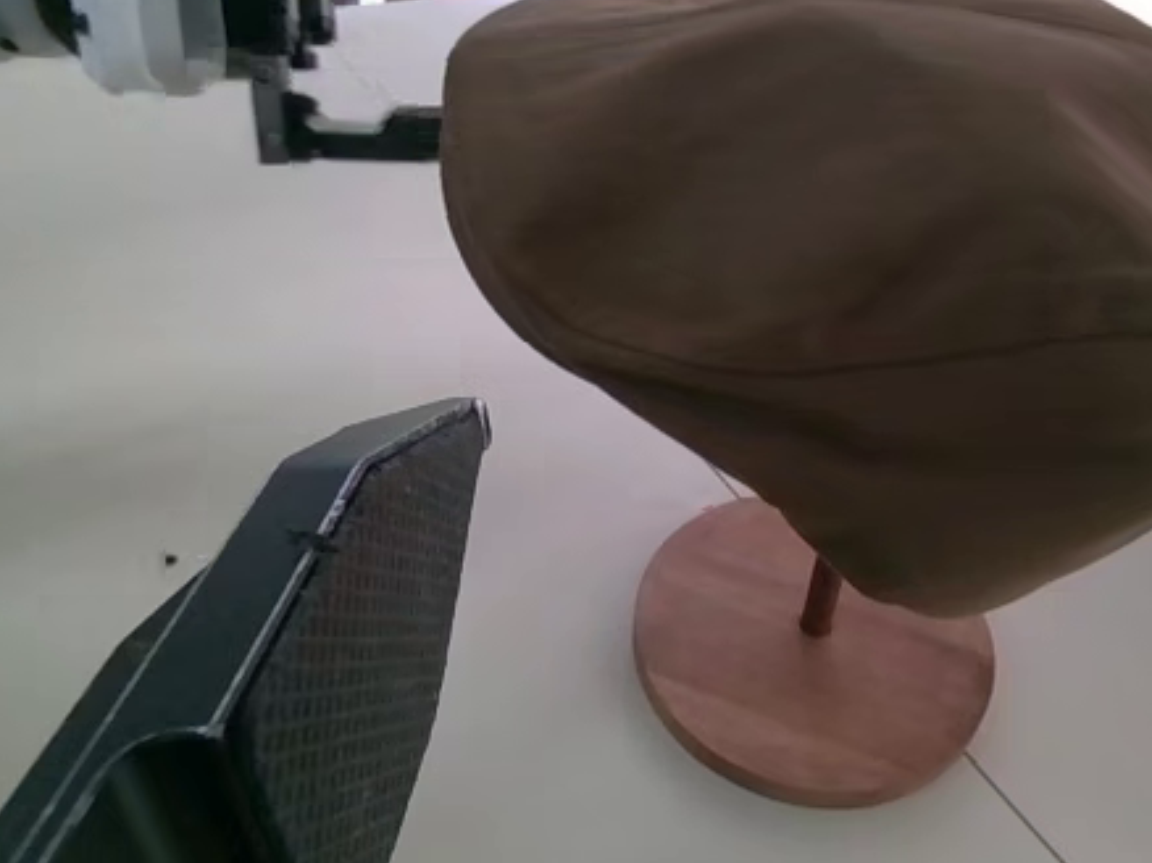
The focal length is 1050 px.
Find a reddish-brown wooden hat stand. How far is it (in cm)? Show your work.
Pixel: (837, 701)
Edge pixels: (641, 586), (960, 752)
Apparent size = √((960 - 641)² + (752 - 586)²) = 360 px
Actual size ≈ 13.2 cm
Distance from the camera = focal length × actual size / apparent size = 1050 × 13.2 / 360 = 38.5 cm
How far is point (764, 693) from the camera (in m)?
0.38
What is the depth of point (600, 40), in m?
0.26
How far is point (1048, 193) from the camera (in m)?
0.20
